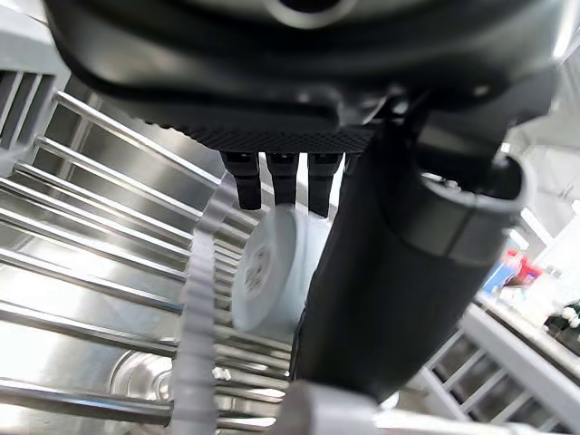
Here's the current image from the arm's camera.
I need the actual distance from point 236,416 to point 255,332, not the on-screen one.
=> approx. 5.3 cm
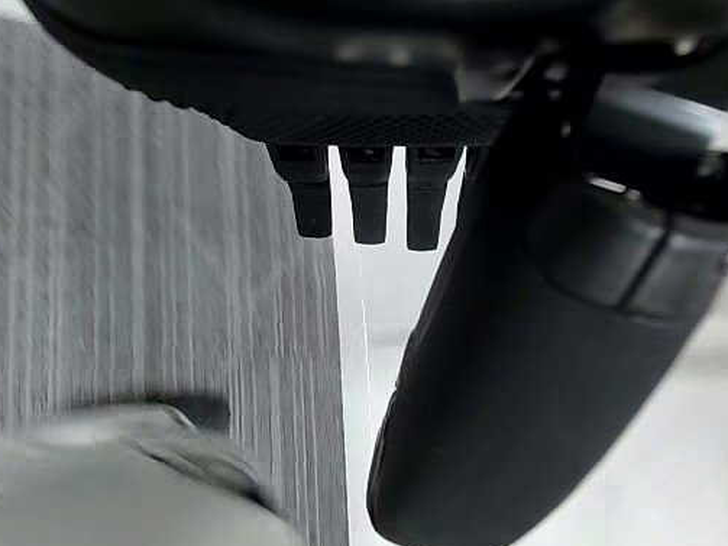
I need the actual distance from point 0,416 to point 251,381, not the on-screen one.
=> approx. 27.1 cm
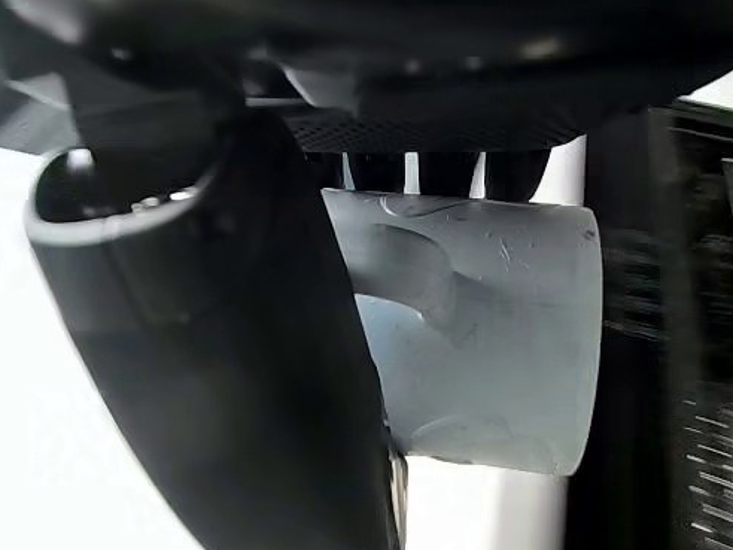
I need the actual distance from point 593,351 to point 551,324, not the on-screen one.
=> approx. 1.0 cm
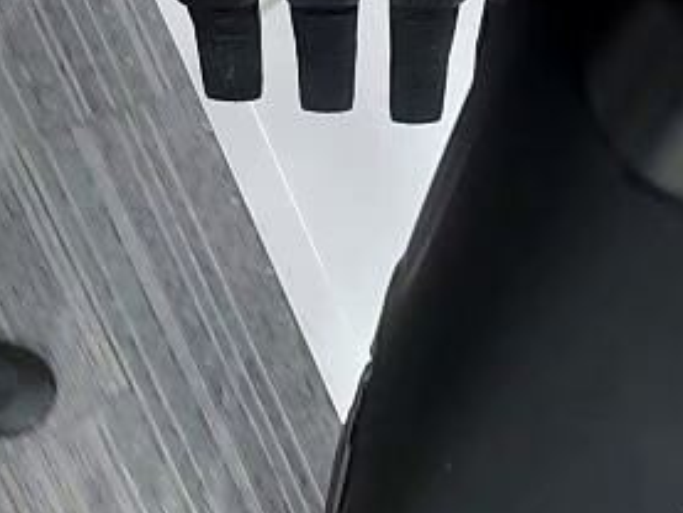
I need the actual distance from point 139,178 to point 144,210, not the on-screen one.
=> approx. 2.7 cm
